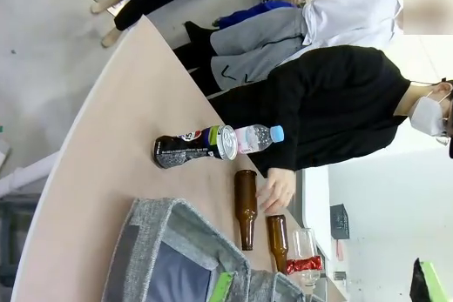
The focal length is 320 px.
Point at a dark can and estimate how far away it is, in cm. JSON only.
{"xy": [215, 141], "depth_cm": 46.2}
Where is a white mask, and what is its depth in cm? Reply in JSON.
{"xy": [427, 115], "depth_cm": 83.3}
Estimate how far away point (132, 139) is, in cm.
45.7
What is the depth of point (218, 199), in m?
0.689
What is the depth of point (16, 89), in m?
0.883
